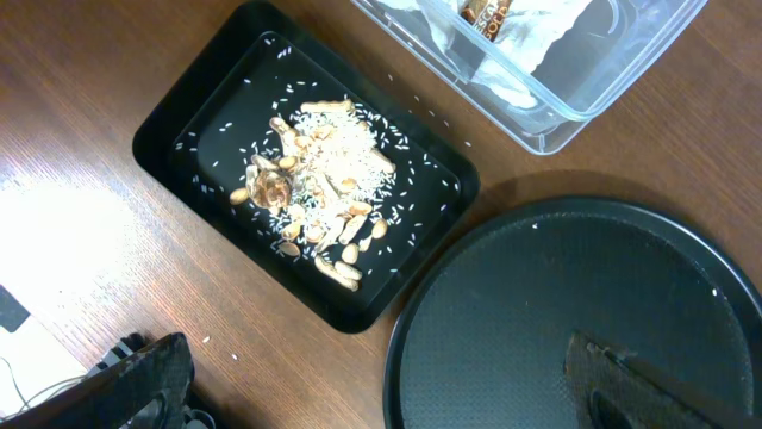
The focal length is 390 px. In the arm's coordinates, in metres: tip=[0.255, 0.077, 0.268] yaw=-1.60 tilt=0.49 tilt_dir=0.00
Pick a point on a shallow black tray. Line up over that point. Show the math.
Shallow black tray: at (226, 91)
Where the gripper would land: (385, 261)
Error right in the picture ≈ -0.160 m
Error up in the picture ≈ 0.164 m
Picture right, in the arm's axes = (cos(yaw), sin(yaw)) = (cos(-1.60), sin(-1.60)) = (-0.029, -1.000)
Picture up, in the arm's axes = (-sin(yaw), cos(yaw)) = (1.000, -0.029)
Move = error right × picture right + error up × picture up = -0.160 × (-0.029, -1.000) + 0.164 × (1.000, -0.029) = (0.169, 0.155) m
Goal = tip + move = (0.255, 0.077) + (0.169, 0.155) = (0.424, 0.232) m
Length of the move = √(0.169² + 0.155²) = 0.229 m
Already lined up (within 0.02 m)? 0.229 ≥ 0.02, so no
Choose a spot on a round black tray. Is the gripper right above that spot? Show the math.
Round black tray: at (586, 263)
Where the gripper would land: (385, 261)
Error right in the picture ≈ 0.193 m
Error up in the picture ≈ 0.000 m
Picture right, in the arm's axes = (cos(yaw), sin(yaw)) = (cos(-1.60), sin(-1.60)) = (-0.029, -1.000)
Picture up, in the arm's axes = (-sin(yaw), cos(yaw)) = (1.000, -0.029)
Move = error right × picture right + error up × picture up = 0.193 × (-0.029, -1.000) + 0.000 × (1.000, -0.029) = (-0.006, -0.193) m
Goal = tip + move = (0.255, 0.077) + (-0.006, -0.193) = (0.249, -0.116) m
Length of the move = √((-0.006)² + (-0.193)²) = 0.193 m
Lined up (within 0.02 m)? 0.193 ≥ 0.02, so no
